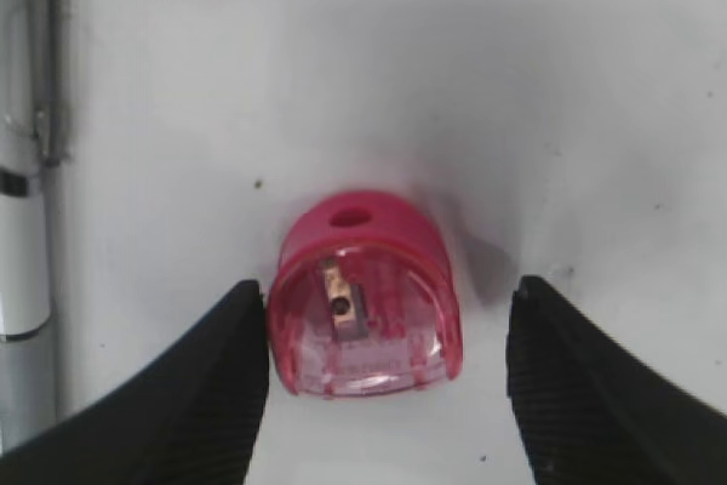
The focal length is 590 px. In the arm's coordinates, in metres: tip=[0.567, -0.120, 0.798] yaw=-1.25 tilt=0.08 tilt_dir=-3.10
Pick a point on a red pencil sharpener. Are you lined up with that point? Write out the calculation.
Red pencil sharpener: at (365, 309)
Going straight down, the gripper lands at: (384, 295)
Offset right in the image ~ -0.003 m
Offset up in the image ~ 0.006 m (measured in the arm's xy plane; from this camera angle, the point appears below the landing spot)
Image right, in the arm's axes = (cos(yaw), sin(yaw)) = (cos(-1.25), sin(-1.25)) = (0.315, -0.949)
Image up, in the arm's axes = (-sin(yaw), cos(yaw)) = (0.949, 0.315)
Move = offset right * image right + offset up * image up = -0.003 * (0.315, -0.949) + 0.006 * (0.949, 0.315) = (0.005, 0.005) m
Target = tip + move = (0.567, -0.120) + (0.005, 0.005) = (0.572, -0.115) m
Distance to move = sqrt(0.005**2 + 0.005**2) = 0.007 m
Lined up (within 0.02 m)? 0.007 < 0.02, so yes
